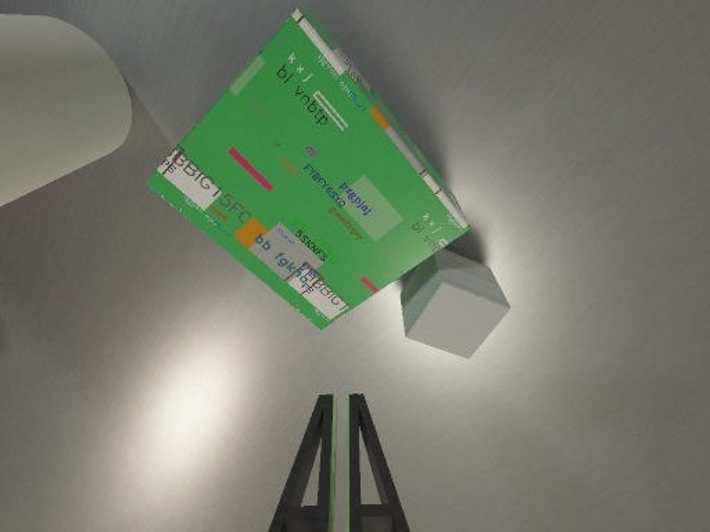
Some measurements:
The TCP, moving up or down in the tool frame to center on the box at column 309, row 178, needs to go thirty-three millimetres up.
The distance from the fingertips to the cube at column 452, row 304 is one hundred sixteen millimetres.
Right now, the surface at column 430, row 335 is one hundred twenty-two millimetres from the gripper tips.
